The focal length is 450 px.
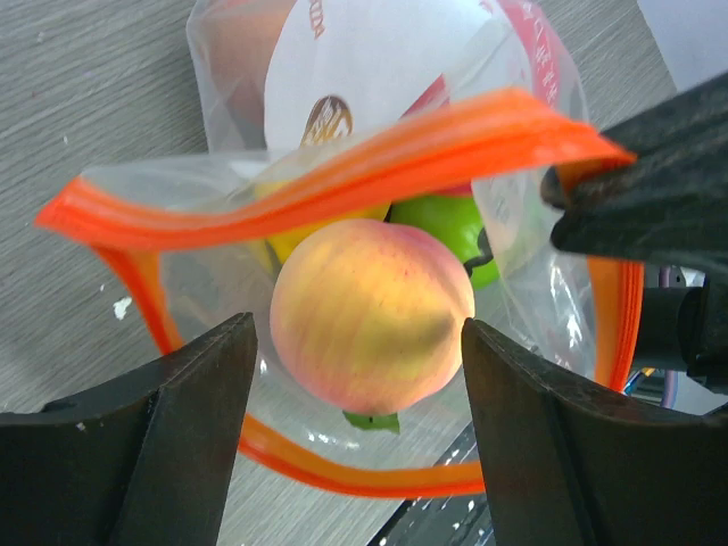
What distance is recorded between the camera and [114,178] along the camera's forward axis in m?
0.210

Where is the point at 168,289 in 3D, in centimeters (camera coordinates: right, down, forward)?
(-9.7, 0.7, 22.1)

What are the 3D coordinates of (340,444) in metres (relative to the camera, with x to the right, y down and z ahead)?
(-0.014, 0.098, 0.257)

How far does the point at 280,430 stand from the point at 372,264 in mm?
143

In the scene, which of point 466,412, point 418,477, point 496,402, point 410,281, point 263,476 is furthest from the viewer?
point 466,412

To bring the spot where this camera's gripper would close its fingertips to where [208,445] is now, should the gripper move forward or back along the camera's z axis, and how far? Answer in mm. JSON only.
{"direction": "back", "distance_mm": 44}

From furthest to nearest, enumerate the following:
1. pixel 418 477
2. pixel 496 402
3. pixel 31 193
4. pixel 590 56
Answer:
1. pixel 590 56
2. pixel 31 193
3. pixel 418 477
4. pixel 496 402

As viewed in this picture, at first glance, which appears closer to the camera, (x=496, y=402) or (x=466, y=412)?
(x=496, y=402)

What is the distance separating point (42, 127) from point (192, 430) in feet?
0.604

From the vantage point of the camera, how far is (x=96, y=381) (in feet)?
0.673

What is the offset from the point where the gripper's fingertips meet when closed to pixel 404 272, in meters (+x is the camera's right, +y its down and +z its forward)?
(0.015, -0.018, -0.009)

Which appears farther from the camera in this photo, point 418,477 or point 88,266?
point 88,266

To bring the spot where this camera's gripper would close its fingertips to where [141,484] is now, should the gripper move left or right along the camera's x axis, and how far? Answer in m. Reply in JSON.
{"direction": "left", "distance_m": 0.035}

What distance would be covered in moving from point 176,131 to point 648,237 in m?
0.224

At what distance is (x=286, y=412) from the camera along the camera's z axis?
0.244m

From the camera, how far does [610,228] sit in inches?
2.57

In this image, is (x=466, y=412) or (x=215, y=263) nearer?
(x=215, y=263)

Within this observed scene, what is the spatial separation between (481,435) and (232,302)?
0.153m

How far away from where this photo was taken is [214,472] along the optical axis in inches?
4.31

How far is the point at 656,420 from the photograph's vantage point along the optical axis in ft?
0.215

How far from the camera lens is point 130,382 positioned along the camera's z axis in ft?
0.292

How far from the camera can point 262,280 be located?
9.48 inches

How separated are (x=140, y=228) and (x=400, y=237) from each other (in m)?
0.086

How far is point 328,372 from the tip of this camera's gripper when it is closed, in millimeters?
18

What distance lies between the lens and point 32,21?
20.3cm

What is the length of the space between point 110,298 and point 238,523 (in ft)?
0.430

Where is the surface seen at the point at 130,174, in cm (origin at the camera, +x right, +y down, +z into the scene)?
(-11.3, -4.8, 21.4)
